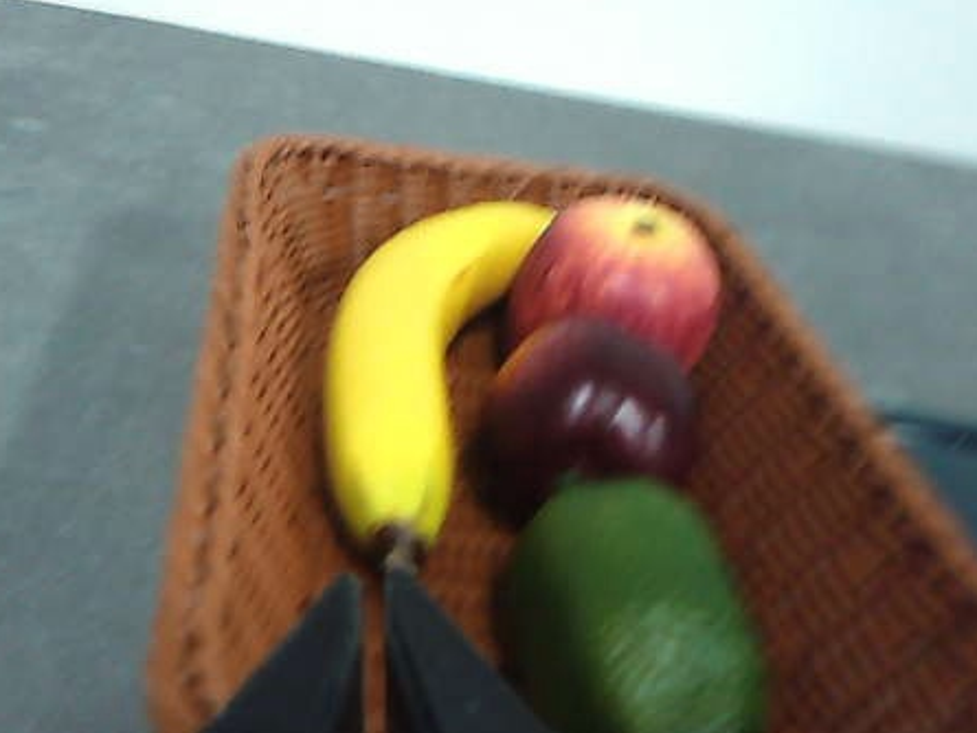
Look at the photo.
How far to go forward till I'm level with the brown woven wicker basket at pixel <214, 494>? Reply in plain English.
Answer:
9.1 centimetres from the fingertips.
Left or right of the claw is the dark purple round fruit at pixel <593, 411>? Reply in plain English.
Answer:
Right, judging by the image.
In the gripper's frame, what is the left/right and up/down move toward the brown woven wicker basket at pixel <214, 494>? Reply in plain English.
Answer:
It's 3.7 centimetres left and 3.3 centimetres down in the gripper's frame.
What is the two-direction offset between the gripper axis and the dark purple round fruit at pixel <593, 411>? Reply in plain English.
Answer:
The in-plane displacement from the gripper axis to the dark purple round fruit at pixel <593, 411> amounts to 6.0 centimetres right and 3.8 centimetres down.
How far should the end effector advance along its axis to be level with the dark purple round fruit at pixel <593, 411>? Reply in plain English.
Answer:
Looks like 14.9 centimetres.
